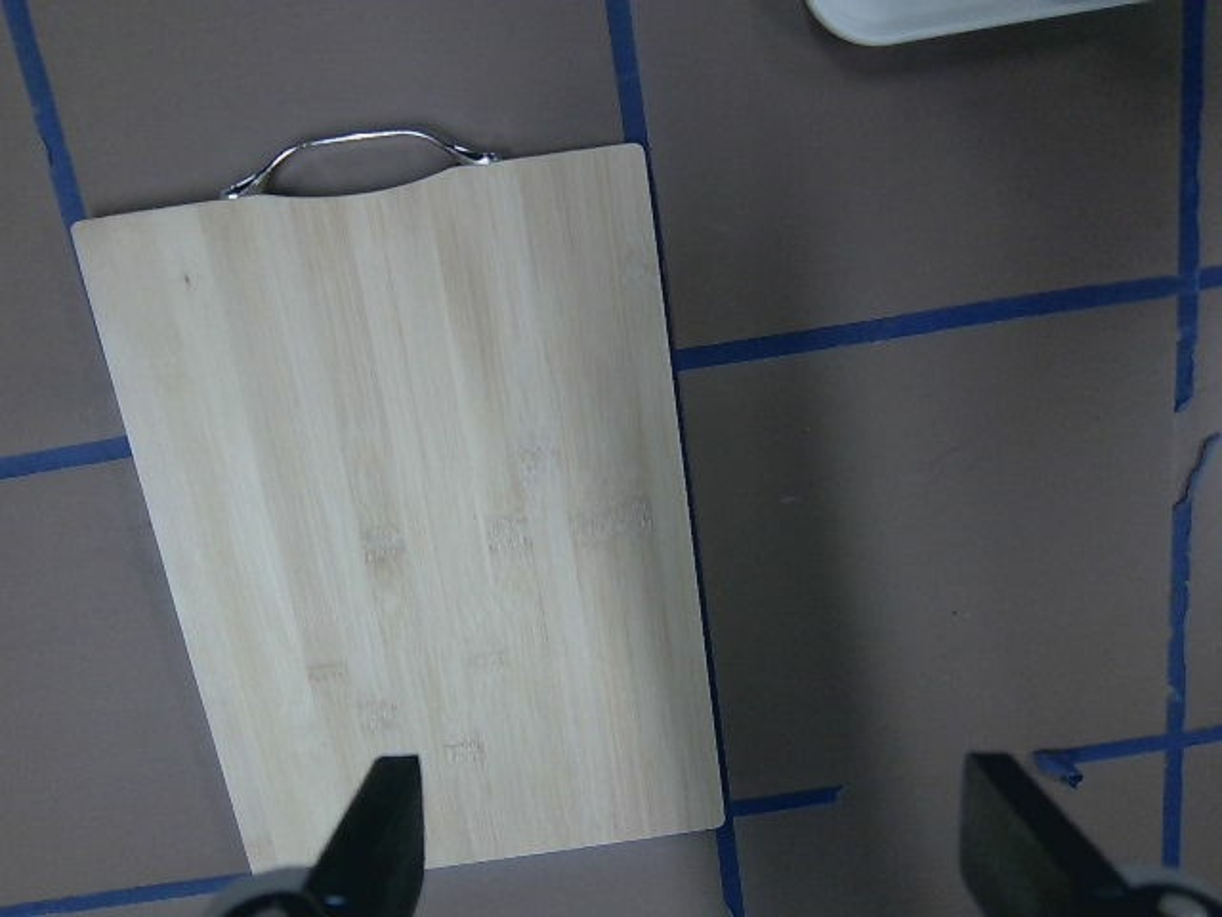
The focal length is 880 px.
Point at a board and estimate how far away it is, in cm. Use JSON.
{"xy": [396, 400], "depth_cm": 38.9}
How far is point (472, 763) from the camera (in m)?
0.436
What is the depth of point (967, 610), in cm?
43.6
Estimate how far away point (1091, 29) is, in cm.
37.0
